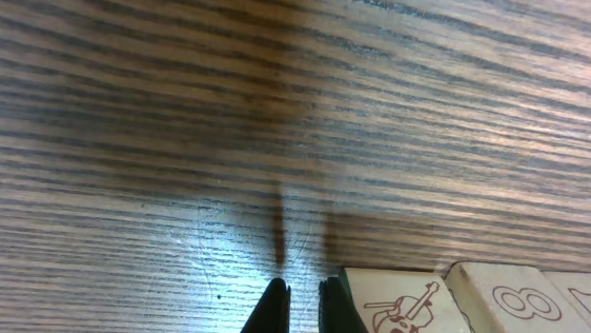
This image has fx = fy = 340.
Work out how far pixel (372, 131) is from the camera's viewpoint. Around 3.1 inches.
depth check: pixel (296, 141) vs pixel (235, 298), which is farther Looks like pixel (235, 298).
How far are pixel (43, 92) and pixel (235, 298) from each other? Best guess: 2.9 inches.
